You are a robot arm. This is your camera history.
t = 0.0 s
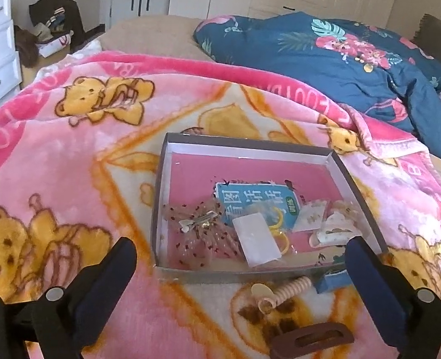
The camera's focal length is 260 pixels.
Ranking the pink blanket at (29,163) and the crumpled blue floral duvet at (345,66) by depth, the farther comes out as the crumpled blue floral duvet.
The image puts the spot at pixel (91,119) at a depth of 427 mm.
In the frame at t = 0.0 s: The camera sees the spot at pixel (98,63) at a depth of 542 mm.
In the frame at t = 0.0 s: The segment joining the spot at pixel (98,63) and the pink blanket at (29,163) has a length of 332 mm.
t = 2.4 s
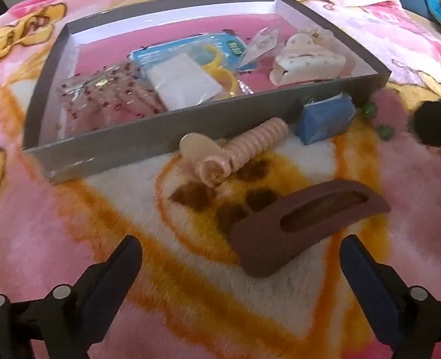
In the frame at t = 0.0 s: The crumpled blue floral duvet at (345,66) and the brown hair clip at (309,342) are 616 mm apart.
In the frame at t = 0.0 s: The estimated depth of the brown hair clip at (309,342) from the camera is 214 mm.
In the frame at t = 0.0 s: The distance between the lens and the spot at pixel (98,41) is 802 mm.
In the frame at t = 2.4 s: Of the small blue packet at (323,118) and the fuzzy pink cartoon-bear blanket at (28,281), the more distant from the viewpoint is the small blue packet.
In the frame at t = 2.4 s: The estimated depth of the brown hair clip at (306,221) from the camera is 126 mm.
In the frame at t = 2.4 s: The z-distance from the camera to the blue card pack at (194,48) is 223 mm.
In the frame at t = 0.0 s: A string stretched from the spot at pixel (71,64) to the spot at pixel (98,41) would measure 397 mm.
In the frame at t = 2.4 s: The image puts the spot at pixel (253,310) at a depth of 115 mm.
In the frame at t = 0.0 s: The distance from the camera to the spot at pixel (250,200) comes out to 370 mm.
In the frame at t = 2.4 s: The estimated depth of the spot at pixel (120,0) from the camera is 378 mm.
